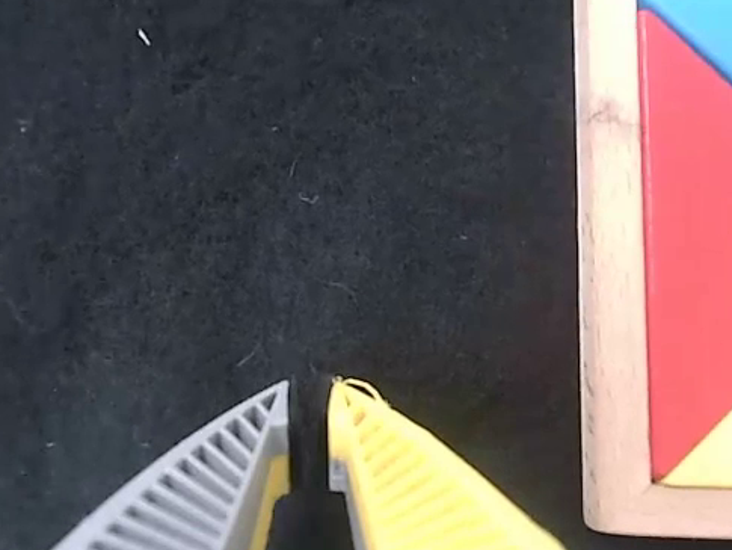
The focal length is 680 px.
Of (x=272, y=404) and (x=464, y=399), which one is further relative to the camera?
(x=464, y=399)

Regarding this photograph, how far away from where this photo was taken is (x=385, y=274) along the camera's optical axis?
0.464 ft

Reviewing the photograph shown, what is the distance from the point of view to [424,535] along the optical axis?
9.2 cm

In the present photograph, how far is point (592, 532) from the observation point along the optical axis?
136 mm

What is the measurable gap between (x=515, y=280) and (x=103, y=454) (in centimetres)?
9.0

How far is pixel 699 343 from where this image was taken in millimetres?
138

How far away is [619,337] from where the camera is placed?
138 mm

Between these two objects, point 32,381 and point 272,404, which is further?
point 32,381

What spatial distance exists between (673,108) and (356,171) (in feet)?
0.21

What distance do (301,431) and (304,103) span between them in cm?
6.8

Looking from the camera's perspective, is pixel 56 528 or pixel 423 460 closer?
pixel 423 460

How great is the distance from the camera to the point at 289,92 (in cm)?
14.6

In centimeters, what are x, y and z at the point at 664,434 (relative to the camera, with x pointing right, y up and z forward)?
(5.7, -3.1, 13.5)

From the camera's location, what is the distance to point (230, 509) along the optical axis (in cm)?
9.2

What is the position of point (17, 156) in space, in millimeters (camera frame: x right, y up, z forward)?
(-73, 25, 142)

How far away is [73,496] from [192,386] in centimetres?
3.2

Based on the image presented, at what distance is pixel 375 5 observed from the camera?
0.490 feet

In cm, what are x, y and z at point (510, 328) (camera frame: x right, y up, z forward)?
(2.9, -1.1, 14.1)

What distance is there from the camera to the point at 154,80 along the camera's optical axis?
145 mm

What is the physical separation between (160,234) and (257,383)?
3.7cm

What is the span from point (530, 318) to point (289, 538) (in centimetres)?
6.5
